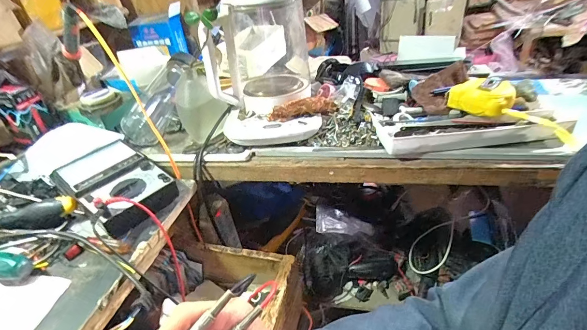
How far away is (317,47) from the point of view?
6.559 feet

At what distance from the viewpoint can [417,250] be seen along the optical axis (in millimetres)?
751

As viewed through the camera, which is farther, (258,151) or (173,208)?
(258,151)

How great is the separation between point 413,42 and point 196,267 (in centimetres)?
63.0

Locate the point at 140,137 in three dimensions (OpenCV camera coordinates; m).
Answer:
(-0.280, -0.051, 0.605)

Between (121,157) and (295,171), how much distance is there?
280 mm

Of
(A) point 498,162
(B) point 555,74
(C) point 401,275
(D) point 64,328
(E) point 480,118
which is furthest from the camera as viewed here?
(B) point 555,74

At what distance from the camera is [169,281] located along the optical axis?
53.0cm

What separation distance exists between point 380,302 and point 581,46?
80.29 inches

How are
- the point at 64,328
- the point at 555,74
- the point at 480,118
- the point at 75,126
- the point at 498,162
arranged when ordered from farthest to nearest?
1. the point at 555,74
2. the point at 75,126
3. the point at 480,118
4. the point at 498,162
5. the point at 64,328

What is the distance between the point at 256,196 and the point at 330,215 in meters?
0.206

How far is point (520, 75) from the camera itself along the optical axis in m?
2.012

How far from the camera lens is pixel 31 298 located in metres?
0.370

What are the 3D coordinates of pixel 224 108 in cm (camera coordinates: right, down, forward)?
(-12.5, -10.3, 60.0)

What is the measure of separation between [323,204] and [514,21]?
85.45 inches

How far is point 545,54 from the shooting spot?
6.494 ft

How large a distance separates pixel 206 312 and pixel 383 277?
1.907 feet

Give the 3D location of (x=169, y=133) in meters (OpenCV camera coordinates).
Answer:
(-0.246, -0.063, 0.656)

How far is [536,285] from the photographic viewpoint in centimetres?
24.2

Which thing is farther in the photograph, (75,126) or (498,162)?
(75,126)

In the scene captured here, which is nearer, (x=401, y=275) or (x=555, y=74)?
(x=401, y=275)

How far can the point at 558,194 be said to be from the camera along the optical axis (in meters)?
0.251

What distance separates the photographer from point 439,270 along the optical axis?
2.281ft
